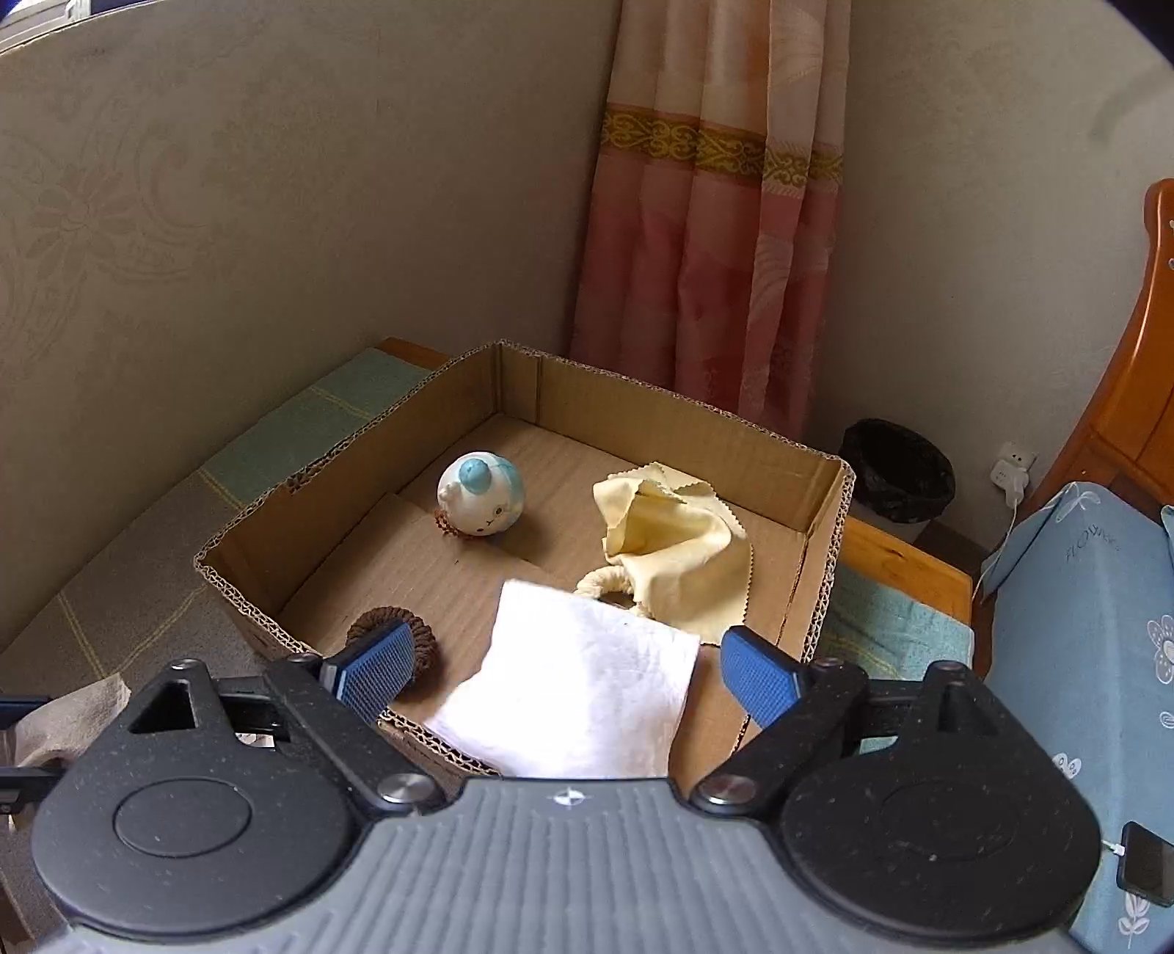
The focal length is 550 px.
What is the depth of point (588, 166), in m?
0.670
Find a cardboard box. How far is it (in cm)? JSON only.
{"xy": [344, 538], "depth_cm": 30.5}
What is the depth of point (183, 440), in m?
0.355
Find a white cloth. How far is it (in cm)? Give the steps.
Pixel: (580, 687)
Edge pixels: (480, 668), (678, 723)
Apparent size = sqrt((678 - 480)^2 + (723 - 668)^2) = 205 px
Actual size ≈ 9.1 cm
Depth = focal length * actual size / apparent size = 550 * 9.1 / 205 = 24.4 cm
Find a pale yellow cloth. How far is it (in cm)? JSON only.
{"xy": [679, 548], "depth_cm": 28.3}
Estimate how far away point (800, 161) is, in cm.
57.5
